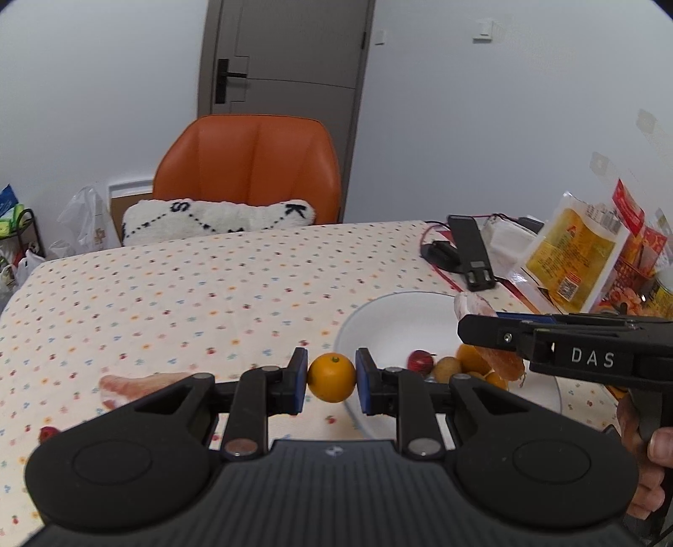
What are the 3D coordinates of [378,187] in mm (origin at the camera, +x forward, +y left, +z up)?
(1553, -229, 482)

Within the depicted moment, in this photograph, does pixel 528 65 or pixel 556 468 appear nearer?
pixel 556 468

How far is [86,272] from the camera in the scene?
0.327 metres

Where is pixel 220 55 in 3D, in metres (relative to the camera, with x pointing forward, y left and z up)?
(1.143, 0.548, 1.085)

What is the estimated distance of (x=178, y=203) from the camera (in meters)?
0.647

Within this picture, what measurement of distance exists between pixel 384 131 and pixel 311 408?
1489 mm

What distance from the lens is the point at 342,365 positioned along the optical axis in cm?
13.4

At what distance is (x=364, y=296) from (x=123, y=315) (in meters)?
0.274

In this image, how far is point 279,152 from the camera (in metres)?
0.714

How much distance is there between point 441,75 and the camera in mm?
1009

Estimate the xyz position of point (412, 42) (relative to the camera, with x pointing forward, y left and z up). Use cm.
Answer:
(109.3, -35.6, 109.5)

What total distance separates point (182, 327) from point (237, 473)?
0.866ft

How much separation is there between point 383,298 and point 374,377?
0.616ft

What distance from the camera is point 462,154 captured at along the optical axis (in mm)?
1027

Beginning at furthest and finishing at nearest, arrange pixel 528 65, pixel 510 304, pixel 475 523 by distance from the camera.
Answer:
pixel 528 65, pixel 510 304, pixel 475 523

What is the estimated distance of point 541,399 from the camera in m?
0.217

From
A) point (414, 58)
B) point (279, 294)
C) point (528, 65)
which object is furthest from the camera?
point (414, 58)

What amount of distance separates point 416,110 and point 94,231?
1552 mm

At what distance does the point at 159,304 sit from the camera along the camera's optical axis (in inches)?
11.91

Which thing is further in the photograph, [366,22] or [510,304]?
[366,22]

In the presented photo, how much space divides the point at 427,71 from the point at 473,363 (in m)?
1.290

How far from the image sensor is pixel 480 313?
180 mm
